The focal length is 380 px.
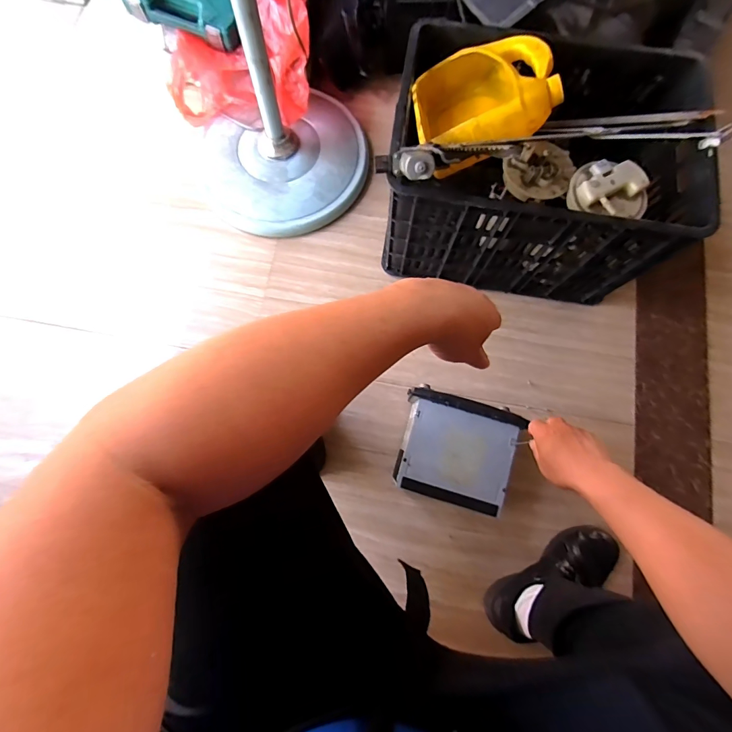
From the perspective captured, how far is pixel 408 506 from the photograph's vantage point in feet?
2.41

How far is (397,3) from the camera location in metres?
0.82

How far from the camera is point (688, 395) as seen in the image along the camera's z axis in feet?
2.61

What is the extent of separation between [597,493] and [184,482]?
0.43 meters

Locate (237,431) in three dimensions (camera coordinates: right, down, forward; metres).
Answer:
(-0.067, 0.034, 0.199)

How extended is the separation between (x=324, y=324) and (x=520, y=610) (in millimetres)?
638

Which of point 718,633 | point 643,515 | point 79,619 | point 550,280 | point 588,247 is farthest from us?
point 550,280

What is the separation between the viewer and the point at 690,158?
2.038 ft

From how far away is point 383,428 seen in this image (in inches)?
30.43

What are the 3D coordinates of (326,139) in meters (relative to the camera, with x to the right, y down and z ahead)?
(-0.092, -0.526, 0.886)

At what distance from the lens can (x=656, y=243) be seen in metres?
0.62

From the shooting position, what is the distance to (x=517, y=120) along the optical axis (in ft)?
1.96

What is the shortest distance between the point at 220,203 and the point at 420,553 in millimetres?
872

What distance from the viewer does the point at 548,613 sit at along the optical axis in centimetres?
59.5

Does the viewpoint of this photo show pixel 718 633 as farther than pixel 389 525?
No

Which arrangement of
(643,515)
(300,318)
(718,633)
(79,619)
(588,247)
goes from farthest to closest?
(588,247)
(643,515)
(718,633)
(300,318)
(79,619)

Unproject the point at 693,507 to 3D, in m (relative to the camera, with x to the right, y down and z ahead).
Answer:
(0.652, 0.281, 0.758)

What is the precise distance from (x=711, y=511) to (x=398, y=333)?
0.88 metres

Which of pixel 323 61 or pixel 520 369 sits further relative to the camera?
pixel 323 61

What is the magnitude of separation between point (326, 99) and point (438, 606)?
1.13m

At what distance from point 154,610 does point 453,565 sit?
665 mm

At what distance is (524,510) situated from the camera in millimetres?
727

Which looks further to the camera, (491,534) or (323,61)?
(323,61)
